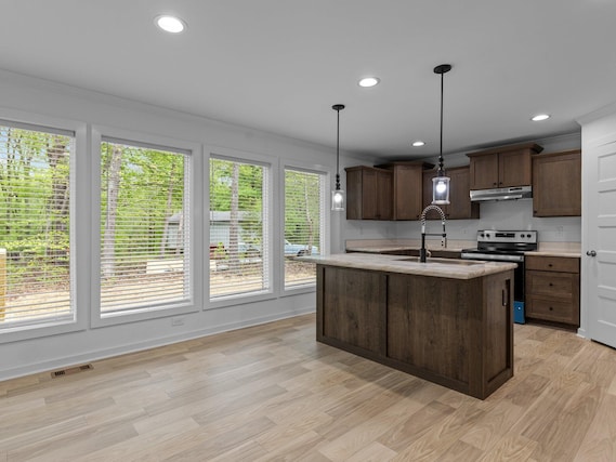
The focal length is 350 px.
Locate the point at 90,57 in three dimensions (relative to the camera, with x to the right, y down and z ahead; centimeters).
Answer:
(-163, -130, 258)

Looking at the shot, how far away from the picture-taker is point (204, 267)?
4033 mm

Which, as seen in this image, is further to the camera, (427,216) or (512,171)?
(427,216)

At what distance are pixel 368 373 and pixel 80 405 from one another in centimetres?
221

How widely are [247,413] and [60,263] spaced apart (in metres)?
2.22

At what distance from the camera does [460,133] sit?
4736 mm

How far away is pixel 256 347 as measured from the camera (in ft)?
12.0

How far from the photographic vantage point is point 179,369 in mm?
3076

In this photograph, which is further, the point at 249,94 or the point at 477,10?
the point at 249,94

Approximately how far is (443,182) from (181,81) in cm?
239

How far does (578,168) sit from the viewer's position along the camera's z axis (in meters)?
4.46

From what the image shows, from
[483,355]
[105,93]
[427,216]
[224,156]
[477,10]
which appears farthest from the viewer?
[427,216]

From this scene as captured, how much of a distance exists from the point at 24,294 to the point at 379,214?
473cm

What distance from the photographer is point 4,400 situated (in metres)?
2.47

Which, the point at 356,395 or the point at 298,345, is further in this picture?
the point at 298,345

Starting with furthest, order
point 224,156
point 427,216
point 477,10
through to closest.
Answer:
point 427,216 → point 224,156 → point 477,10

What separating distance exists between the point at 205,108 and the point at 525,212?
15.3 feet

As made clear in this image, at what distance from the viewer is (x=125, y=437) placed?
2062 millimetres

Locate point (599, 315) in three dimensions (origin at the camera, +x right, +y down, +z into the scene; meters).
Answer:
(3.14, 0.91, 3.92)

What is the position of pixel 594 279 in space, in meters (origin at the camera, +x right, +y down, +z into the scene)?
(3.13, 0.53, 3.98)

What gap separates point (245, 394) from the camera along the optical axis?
2.64 m

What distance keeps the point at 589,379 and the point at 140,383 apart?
12.0 ft

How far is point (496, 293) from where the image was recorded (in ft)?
9.24
